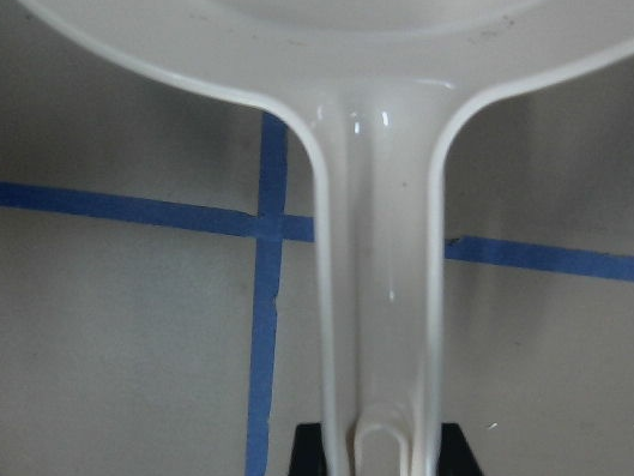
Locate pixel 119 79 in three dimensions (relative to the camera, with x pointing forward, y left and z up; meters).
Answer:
(0.194, 0.067, 0.054)

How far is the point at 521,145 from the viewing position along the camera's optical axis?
18.6 cm

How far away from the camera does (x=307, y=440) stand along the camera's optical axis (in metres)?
0.14

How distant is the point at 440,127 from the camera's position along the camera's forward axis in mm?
143

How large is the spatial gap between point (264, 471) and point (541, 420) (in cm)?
12.3

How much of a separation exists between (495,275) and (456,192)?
1.40 inches

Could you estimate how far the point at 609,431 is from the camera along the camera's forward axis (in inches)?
8.70

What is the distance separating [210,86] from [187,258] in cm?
8.6

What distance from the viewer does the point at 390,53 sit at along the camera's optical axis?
0.17 m

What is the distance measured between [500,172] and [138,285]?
5.64 inches

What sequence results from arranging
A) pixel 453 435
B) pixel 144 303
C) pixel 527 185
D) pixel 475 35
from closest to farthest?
pixel 453 435 → pixel 475 35 → pixel 527 185 → pixel 144 303

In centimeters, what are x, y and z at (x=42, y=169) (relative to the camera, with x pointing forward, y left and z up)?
(20.9, 10.1, 2.5)

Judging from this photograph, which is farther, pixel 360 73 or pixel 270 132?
pixel 270 132

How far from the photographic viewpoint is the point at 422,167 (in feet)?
0.48

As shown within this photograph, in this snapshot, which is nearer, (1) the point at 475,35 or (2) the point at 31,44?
(1) the point at 475,35

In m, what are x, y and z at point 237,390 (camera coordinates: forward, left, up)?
(0.234, 0.033, -0.064)

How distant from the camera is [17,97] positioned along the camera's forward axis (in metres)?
0.20

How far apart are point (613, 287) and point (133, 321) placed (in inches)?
7.32

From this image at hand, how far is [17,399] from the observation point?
25.0cm

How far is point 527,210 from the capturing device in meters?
0.19

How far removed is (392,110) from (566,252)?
0.306 ft

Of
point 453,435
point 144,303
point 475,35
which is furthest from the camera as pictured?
point 144,303
